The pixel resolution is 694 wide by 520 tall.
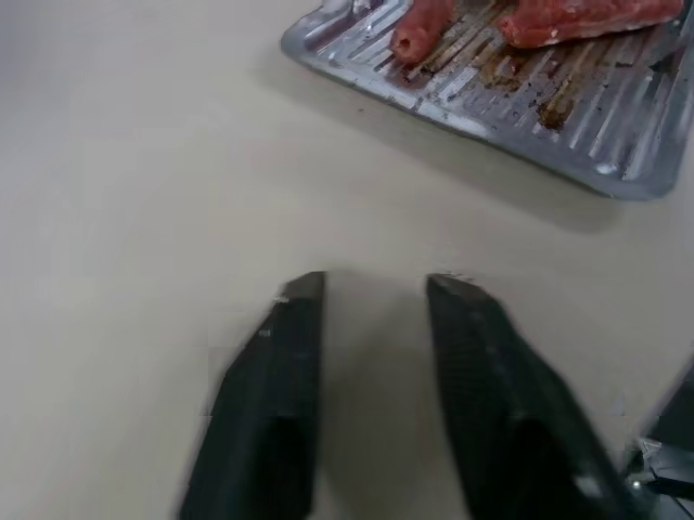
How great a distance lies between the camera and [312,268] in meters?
0.12

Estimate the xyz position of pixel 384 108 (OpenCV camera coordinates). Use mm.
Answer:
(14, -57, 161)

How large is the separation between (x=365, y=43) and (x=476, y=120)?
5.8cm

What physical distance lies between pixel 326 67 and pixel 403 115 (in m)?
0.04

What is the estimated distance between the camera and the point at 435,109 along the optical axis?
0.488 ft

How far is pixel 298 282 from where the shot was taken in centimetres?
8.8

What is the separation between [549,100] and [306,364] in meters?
0.14

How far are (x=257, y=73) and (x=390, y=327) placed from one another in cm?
12.1

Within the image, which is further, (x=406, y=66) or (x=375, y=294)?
(x=406, y=66)

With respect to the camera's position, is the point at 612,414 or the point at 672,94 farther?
the point at 672,94

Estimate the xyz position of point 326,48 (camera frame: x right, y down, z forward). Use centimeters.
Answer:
(-0.8, -8.4, 16.8)

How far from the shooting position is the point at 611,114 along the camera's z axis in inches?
5.86

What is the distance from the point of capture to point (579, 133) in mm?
143

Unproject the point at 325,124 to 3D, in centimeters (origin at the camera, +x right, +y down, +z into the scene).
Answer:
(-0.8, -5.0, 15.7)

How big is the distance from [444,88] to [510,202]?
2.00 inches

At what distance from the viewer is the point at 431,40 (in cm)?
16.1

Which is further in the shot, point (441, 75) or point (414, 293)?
point (441, 75)

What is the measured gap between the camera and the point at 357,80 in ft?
0.52

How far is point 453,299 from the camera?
0.266 feet

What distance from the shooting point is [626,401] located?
10.7 centimetres
